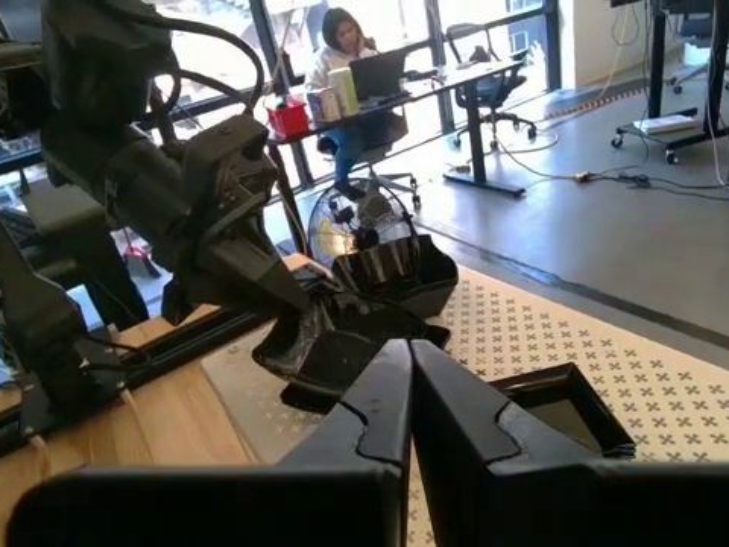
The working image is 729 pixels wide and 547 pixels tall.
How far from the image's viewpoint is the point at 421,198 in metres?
3.515

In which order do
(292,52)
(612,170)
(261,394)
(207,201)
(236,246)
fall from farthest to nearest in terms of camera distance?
(292,52) → (612,170) → (261,394) → (236,246) → (207,201)

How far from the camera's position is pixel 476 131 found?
10.991 ft

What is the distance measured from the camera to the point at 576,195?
297.4 cm

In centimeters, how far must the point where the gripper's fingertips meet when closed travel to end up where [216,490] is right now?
7.8

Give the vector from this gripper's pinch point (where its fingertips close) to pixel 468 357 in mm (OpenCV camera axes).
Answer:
(58, 38, 219)

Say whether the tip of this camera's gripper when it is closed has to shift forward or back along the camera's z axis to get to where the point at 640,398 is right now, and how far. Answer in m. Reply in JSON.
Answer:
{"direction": "forward", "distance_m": 0.157}

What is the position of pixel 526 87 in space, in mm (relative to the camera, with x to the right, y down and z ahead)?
(1612, -1855, 4863)

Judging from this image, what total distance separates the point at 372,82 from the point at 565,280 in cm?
140.3

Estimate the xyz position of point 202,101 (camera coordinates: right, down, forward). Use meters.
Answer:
(-1.120, -1.194, 3.394)

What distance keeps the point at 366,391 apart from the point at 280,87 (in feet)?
12.028

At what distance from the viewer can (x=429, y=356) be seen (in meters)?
0.095

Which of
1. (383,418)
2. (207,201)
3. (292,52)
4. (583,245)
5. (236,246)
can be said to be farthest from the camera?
(292,52)

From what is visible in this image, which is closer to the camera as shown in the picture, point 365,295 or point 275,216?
point 365,295

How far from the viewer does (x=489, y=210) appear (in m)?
3.056

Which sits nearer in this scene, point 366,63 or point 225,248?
point 225,248

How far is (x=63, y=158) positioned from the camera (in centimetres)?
32.3

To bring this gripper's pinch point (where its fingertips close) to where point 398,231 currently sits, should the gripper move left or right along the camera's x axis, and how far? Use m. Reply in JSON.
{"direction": "right", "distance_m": 0.157}

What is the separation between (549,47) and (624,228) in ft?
9.924

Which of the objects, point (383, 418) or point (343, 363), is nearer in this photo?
point (383, 418)

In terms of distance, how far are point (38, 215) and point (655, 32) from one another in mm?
3695

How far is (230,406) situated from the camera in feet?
1.110

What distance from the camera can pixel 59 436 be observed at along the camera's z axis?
1.952ft

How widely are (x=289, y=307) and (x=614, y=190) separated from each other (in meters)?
3.057

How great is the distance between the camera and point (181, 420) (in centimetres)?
57.7

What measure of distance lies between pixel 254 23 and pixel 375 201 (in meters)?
1.763

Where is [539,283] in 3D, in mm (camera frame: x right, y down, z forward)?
(800, 45, 2232)
